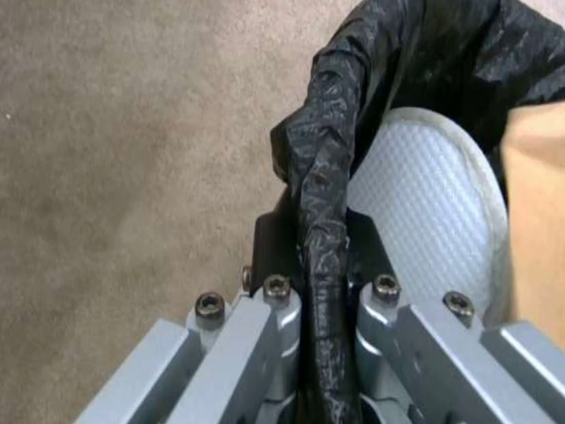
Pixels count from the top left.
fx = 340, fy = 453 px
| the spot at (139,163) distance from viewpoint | 469 mm |
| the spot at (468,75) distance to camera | 200 mm |
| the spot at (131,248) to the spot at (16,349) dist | 144 mm |
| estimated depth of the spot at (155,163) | 476 mm |
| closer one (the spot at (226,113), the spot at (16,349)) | the spot at (16,349) |
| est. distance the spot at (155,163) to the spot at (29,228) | 162 mm |
